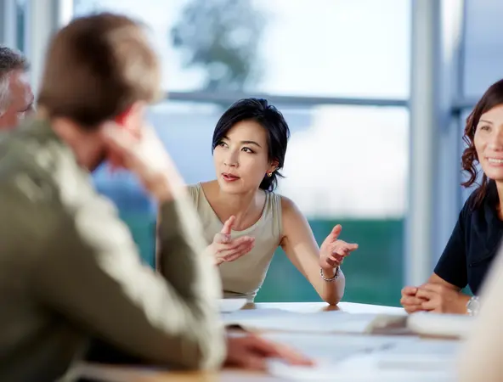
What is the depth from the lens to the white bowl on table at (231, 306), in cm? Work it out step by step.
Opposite edges: (219, 303), (247, 302)
Physical size across the view ≈ 4.7 cm
Size in pixels = √((247 − 219)² + (303 − 302)²) = 28 px
Focal length ≈ 1200 px
Distance = focal length × physical size / size in pixels = 1200 × 4.7 / 28 = 201.4 cm
